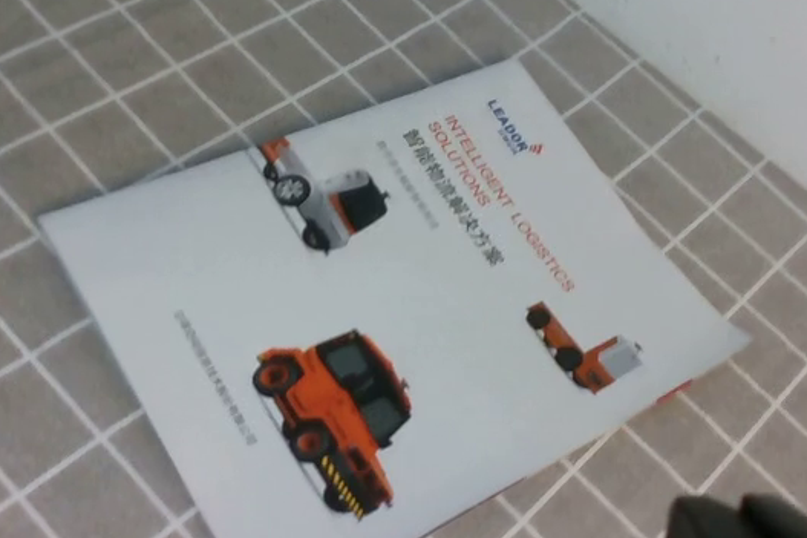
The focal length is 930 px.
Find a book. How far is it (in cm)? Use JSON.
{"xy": [368, 318], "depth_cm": 45.3}
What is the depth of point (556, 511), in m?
0.43
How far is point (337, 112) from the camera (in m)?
0.51
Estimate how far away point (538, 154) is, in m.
0.53
